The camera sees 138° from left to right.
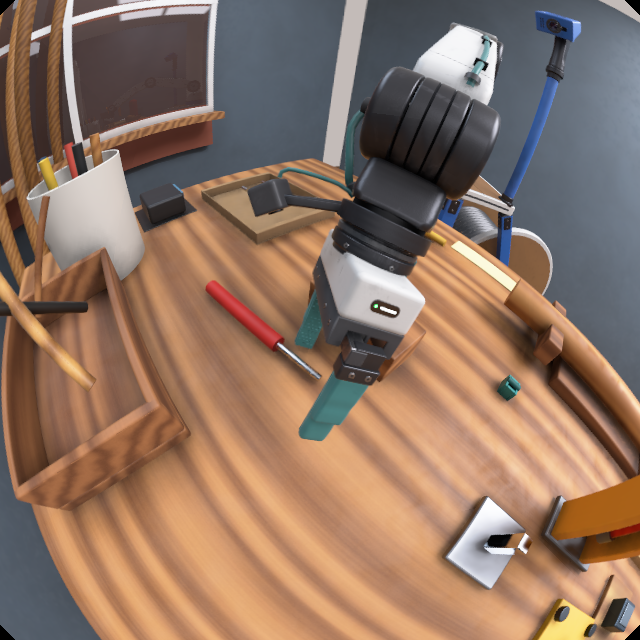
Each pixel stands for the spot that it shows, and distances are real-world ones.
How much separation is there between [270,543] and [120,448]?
146 millimetres

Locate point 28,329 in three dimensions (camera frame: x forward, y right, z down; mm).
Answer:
(117, -226, 7)

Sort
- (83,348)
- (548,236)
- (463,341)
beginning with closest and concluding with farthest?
(83,348), (463,341), (548,236)

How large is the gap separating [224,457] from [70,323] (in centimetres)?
28.2

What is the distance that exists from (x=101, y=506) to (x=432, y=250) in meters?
0.62

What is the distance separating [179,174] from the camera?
140.9 centimetres

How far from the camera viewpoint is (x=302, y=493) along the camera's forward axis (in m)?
0.20

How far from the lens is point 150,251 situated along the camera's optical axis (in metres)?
0.39

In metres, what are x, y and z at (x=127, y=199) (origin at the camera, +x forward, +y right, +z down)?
(0.302, -0.292, -0.183)

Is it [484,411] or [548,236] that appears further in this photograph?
[548,236]

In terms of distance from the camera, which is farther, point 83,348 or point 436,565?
point 83,348

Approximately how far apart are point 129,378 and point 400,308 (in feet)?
0.87

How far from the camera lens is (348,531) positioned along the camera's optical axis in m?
0.18

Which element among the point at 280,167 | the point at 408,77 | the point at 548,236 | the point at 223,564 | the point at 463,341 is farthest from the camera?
the point at 548,236

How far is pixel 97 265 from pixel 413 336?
0.41 meters

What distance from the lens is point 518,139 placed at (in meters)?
1.18

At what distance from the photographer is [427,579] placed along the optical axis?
147 millimetres

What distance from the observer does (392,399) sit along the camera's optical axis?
27.1 cm

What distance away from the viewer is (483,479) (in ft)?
0.70

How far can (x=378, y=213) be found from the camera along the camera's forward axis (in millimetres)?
150

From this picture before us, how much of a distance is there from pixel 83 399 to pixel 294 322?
0.27m

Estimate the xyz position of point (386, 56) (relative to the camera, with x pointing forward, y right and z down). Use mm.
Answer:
(1427, 568, -2251)

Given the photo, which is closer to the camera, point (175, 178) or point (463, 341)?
point (463, 341)
